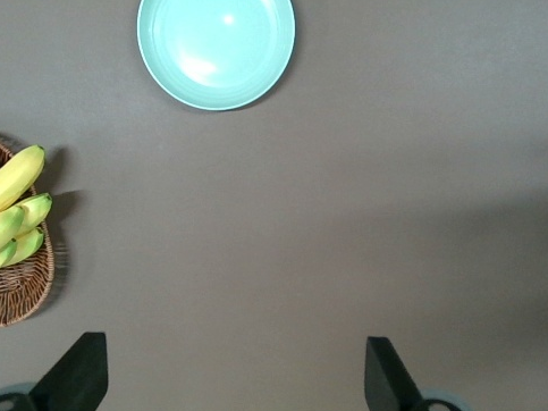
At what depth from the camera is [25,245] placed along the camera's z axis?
0.571 meters

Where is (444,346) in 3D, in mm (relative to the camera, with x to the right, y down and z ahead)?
(247, 205, 647)

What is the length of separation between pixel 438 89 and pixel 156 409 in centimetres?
61.7

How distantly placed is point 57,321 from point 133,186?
9.39 inches

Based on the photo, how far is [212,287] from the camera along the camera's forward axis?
0.632 meters

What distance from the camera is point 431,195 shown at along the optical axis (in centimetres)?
60.5

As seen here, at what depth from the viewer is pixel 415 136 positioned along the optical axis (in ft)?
1.932

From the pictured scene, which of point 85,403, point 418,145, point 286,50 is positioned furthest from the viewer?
point 418,145

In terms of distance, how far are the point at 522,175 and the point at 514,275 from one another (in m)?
0.142

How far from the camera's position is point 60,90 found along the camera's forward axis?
57.9cm

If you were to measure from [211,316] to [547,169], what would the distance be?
507 millimetres

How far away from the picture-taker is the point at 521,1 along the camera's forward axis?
0.555m

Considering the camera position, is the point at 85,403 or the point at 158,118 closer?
the point at 85,403

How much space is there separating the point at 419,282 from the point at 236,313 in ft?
0.867

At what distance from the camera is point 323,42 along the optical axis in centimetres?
56.6

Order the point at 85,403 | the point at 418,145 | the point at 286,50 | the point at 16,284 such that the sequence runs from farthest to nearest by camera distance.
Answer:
the point at 16,284
the point at 418,145
the point at 286,50
the point at 85,403

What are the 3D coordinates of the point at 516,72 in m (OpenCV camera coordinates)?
(0.317, -0.174, 0.572)

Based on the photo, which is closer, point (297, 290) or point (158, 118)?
point (158, 118)

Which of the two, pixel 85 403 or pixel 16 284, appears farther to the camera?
pixel 16 284

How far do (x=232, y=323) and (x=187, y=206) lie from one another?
0.183 metres

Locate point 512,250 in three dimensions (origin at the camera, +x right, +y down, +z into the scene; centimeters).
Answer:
(33.2, 6.2, 61.9)

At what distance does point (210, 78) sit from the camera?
1.872 feet

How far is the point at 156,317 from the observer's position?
64.2 centimetres
